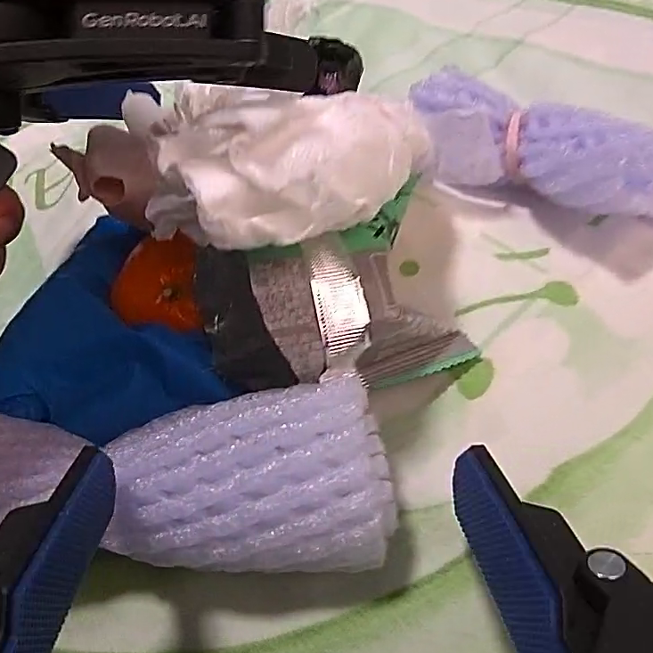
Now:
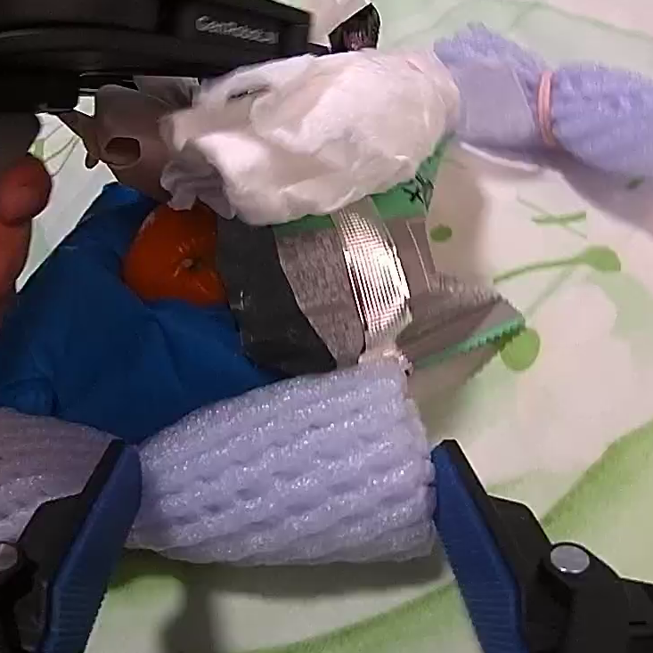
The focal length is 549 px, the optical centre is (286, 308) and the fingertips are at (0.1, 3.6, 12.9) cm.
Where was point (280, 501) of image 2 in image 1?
[244, 519]
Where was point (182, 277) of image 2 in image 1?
[162, 305]
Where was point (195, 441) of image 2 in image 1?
[159, 454]
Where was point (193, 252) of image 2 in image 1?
[173, 282]
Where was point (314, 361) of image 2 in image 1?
[279, 378]
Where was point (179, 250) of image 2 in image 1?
[161, 280]
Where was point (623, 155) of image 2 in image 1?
[584, 193]
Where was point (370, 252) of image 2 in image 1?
[334, 281]
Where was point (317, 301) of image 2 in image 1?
[284, 323]
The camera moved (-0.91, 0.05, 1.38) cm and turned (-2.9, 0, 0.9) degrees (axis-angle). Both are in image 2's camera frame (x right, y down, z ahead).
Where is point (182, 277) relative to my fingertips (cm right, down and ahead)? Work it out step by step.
Match in image 1: (162, 305)
Lens distortion: small
With the camera's turn undone = (162, 305) rotated by (2.9, 0, -0.9) degrees = (162, 279)
Parallax in x = 162 - 182 = -20 px
Pixels from centre = 162 - 286 = -124 px
Depth = (focal length * move right - pixels from centre * move ahead) / parallax = (549 * (-0.91) - (-124) * 1.38) / (-20) = (-499.59 - (-171.12)) / (-20) = -328.47 / (-20) = 16.4 cm
Right of the camera = (x - centre x) * depth / focal length = (182 - 286) * 16.4 / 549 = -3.1 cm
Down from the camera = (y - centre y) * depth / focal length = (277 - 308) * 16.4 / 549 = -0.9 cm
Offset = (right, down, depth) - fingertips = (-3.1, -0.9, 16.4) - (0.1, 3.6, 12.9) = (-3.2, -4.5, 3.5) cm
If I closed now, would that point be between the fingertips? no
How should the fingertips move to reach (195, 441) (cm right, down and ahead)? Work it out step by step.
Match in image 1: (159, 454)
Lens distortion: too large to triangulate
Depth by eye ~ 11.6 cm
Right of the camera = (x - centre x) * depth / focal length = (195 - 286) * 11.6 / 549 = -1.9 cm
Down from the camera = (y - centre y) * depth / focal length = (441 - 308) * 11.6 / 549 = 2.8 cm
Offset = (right, down, depth) - fingertips = (-1.9, 2.8, 11.6) - (0.1, 3.6, 12.9) = (-2.0, -0.8, -1.3) cm
If I closed now, would that point be between the fingertips? maybe
